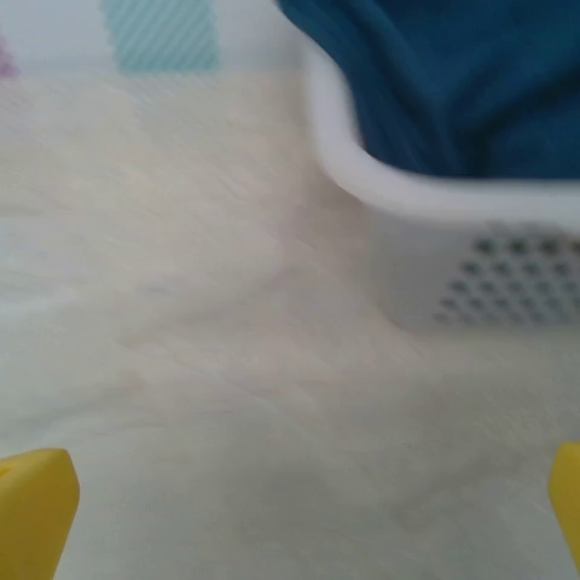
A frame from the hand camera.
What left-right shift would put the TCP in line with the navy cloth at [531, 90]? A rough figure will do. Just about 8 cm right.
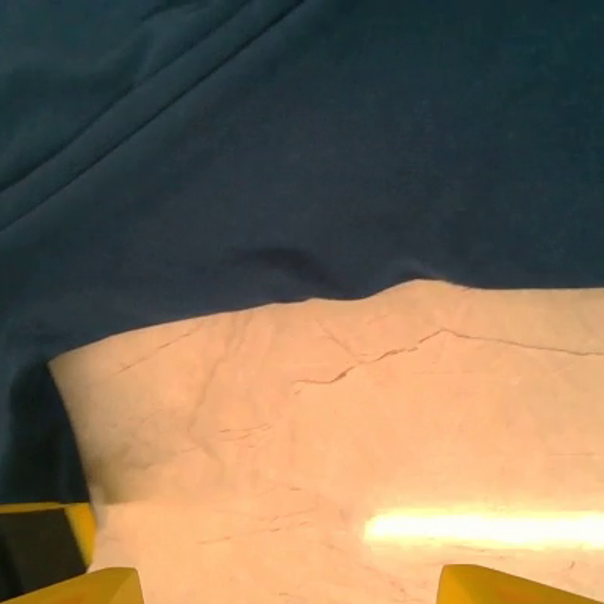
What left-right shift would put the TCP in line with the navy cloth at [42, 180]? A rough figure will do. Just about 12 cm left.
